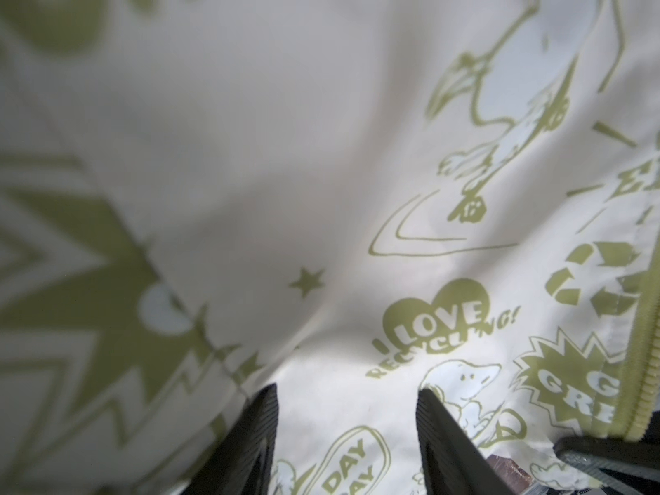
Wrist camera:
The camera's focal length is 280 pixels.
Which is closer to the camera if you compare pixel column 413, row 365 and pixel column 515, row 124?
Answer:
pixel column 515, row 124
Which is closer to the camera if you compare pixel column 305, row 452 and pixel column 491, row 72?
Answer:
pixel column 491, row 72
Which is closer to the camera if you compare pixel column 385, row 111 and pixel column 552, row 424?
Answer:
pixel column 385, row 111
